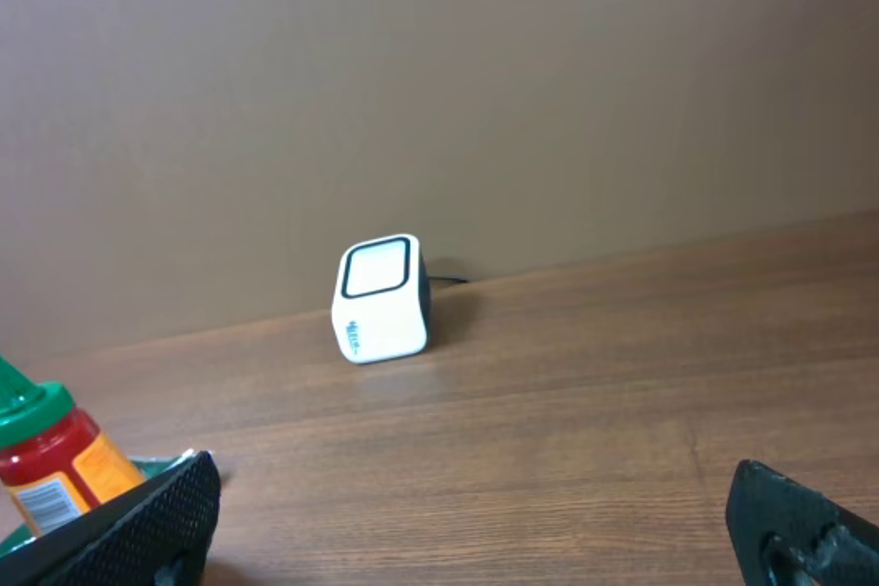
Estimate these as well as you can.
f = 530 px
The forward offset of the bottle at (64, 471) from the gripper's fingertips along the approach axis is 5.0 in.
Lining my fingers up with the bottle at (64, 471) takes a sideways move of 8.1 in left.
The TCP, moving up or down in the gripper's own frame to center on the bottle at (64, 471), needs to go 4.7 in down.
